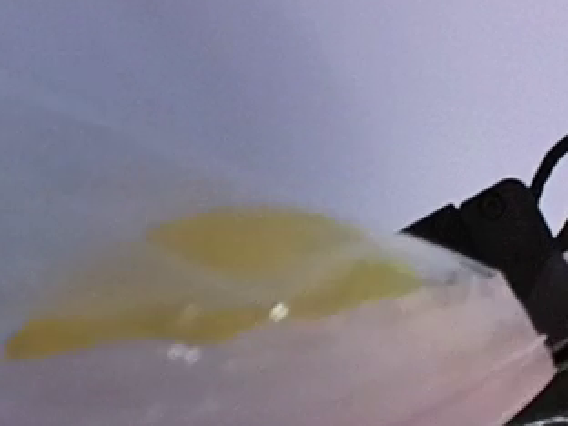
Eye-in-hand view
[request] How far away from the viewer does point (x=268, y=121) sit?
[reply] It's 486 mm away.
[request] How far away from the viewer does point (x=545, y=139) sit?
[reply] It's 513 mm away.
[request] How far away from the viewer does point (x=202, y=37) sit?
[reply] It's 464 mm away.
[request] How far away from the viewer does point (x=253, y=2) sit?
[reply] It's 462 mm away.
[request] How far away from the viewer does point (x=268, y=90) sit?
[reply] It's 480 mm away.
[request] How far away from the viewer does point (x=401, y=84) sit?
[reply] It's 488 mm away.
